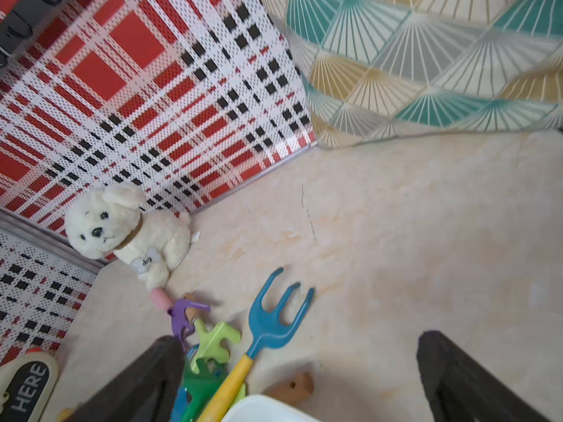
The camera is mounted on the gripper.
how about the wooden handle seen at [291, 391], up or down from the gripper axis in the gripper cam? Down from the camera's view.
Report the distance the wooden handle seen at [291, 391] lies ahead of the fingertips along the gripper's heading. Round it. About 10 centimetres along the axis.
